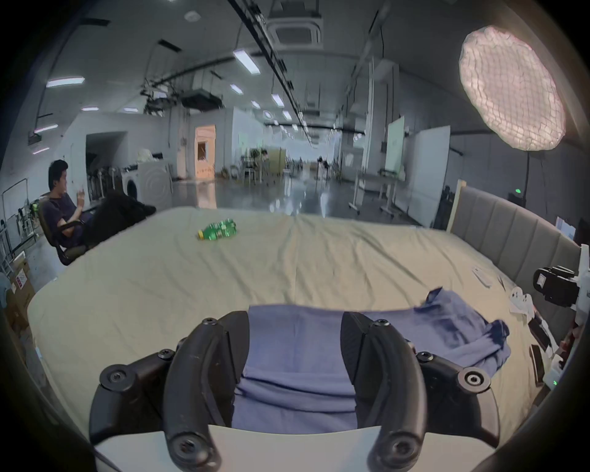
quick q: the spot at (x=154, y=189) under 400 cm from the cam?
Yes

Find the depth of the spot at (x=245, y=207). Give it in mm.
3028 mm

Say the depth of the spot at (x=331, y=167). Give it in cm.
656 cm

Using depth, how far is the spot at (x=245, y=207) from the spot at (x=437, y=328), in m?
3.10 m

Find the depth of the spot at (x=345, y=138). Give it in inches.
242 in

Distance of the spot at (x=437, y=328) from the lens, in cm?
28 cm

